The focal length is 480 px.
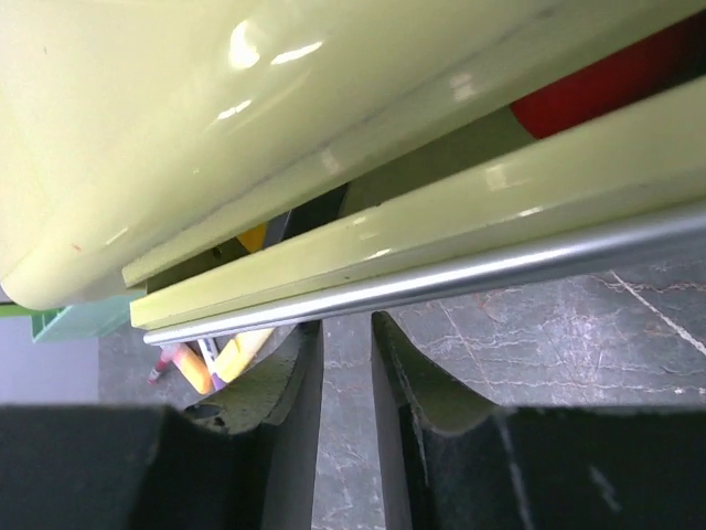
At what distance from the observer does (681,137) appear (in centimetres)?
4.6

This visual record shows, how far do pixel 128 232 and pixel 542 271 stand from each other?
8.0cm

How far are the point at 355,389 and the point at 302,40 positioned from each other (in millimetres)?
268

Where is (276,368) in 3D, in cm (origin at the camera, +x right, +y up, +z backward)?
(-1.5, -2.1, -9.6)

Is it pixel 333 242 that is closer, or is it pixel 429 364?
pixel 333 242

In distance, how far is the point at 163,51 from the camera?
6.6 centimetres

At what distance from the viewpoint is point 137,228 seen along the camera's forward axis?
96 mm

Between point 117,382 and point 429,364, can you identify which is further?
point 117,382

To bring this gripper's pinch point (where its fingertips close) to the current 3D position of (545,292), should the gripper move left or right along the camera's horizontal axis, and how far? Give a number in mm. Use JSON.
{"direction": "right", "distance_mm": 87}

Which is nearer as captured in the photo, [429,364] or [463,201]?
[463,201]

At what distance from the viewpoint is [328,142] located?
65mm

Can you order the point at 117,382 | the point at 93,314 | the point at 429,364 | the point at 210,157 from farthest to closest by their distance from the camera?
the point at 117,382 > the point at 93,314 > the point at 429,364 > the point at 210,157

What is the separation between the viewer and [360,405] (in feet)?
0.971

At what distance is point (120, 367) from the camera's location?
63.2 centimetres

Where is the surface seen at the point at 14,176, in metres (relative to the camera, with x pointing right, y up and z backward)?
(-0.094, 0.025, -0.132)

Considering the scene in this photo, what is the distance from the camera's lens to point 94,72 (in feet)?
0.275

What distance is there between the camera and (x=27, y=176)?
0.403ft

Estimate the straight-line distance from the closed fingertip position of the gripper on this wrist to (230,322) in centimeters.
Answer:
4.7

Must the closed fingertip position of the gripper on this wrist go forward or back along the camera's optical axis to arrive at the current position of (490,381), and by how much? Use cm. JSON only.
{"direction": "forward", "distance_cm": 8.1}

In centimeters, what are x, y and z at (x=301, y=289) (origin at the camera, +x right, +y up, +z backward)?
(-0.9, -0.5, -8.8)

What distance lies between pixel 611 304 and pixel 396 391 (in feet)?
0.470

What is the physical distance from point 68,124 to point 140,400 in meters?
0.556

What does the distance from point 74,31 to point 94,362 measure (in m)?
0.807

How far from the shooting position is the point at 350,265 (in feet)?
0.248

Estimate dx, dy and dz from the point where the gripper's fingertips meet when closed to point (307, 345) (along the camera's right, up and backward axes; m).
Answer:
(-0.009, -0.001, 0.039)

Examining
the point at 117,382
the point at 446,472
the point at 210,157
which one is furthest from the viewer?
the point at 117,382
